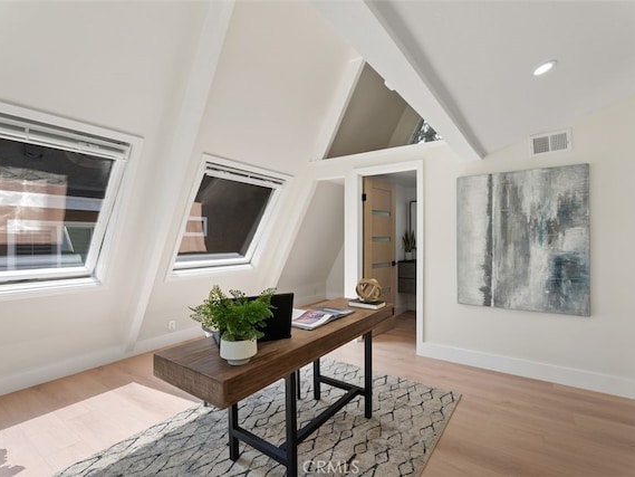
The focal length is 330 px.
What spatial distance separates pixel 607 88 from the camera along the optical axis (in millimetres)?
2358

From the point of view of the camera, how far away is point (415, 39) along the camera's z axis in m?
1.43

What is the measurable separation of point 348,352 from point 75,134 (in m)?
3.17

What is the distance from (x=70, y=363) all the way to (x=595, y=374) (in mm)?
4597

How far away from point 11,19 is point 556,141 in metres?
3.84

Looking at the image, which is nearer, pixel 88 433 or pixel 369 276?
pixel 88 433

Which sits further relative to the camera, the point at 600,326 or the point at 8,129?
the point at 600,326

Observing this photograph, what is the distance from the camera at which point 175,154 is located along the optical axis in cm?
277

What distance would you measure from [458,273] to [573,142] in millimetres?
1456

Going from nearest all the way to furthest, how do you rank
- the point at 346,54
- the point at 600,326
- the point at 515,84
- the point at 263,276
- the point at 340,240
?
the point at 515,84 < the point at 600,326 < the point at 346,54 < the point at 263,276 < the point at 340,240

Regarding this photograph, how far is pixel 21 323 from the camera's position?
8.71ft

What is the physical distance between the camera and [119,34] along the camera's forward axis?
2.08 meters

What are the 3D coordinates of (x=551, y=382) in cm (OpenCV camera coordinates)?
(202, 124, 286)

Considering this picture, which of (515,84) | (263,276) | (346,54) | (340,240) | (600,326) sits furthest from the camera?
(340,240)

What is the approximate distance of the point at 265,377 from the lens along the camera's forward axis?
136 centimetres

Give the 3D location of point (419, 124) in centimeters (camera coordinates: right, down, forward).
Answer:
(142, -160, 463)

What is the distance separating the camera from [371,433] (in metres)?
2.15

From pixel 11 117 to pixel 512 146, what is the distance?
3.83 meters

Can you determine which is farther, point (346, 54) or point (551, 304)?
point (346, 54)

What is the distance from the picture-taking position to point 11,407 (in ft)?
8.25

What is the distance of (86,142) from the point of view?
94.6 inches

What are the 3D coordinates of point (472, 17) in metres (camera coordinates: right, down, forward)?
(0.64, -0.91, 1.36)

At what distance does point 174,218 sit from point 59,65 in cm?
148
